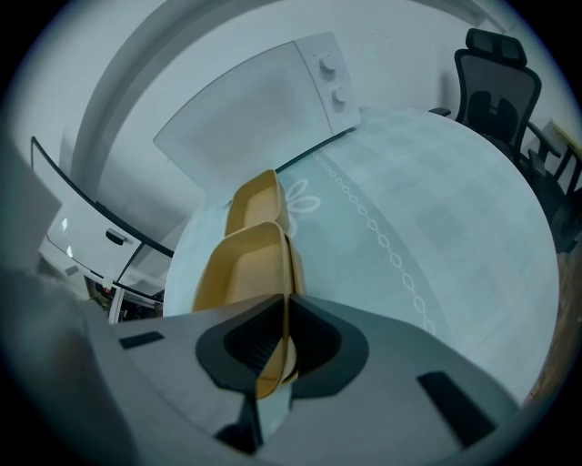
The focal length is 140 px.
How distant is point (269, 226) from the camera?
162mm

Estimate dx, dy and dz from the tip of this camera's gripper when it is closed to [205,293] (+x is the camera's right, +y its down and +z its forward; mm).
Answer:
(-102, 28, 42)

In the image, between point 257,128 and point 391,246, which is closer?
point 391,246

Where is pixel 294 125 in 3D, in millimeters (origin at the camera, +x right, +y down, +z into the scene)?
(7, -233, 263)

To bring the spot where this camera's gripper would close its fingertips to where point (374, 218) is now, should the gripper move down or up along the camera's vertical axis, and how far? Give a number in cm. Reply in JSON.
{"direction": "up", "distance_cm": 6.8}

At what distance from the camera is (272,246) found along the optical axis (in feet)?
0.592

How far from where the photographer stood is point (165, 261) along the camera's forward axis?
1119 mm

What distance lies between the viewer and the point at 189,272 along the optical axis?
30.1 centimetres

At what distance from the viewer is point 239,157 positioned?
0.283 meters

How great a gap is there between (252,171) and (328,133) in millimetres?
213

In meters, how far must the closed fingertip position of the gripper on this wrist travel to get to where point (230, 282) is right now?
0.100

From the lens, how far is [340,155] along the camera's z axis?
27.5cm

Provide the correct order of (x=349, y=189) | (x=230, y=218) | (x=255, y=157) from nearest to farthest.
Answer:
(x=349, y=189) → (x=230, y=218) → (x=255, y=157)

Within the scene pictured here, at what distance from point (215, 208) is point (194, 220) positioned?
14.4 centimetres

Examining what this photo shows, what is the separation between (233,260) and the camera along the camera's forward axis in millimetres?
184

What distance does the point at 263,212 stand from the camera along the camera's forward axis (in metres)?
0.262

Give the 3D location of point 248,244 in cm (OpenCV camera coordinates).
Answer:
(-5.8, 2.0, 18.2)

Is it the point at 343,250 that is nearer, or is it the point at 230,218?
the point at 343,250

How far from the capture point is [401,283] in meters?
0.118

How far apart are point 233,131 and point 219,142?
37mm

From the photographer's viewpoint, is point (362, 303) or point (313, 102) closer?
point (362, 303)

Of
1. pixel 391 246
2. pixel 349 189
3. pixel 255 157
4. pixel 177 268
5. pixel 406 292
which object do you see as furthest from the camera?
pixel 177 268

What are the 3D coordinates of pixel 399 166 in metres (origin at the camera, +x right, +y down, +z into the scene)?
(0.189, -0.111, 0.190)

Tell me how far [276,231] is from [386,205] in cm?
15.7

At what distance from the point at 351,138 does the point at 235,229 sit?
0.347m

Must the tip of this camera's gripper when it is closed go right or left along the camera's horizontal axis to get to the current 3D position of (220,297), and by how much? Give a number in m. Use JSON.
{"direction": "left", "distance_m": 0.084}

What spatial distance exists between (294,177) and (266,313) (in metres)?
0.285
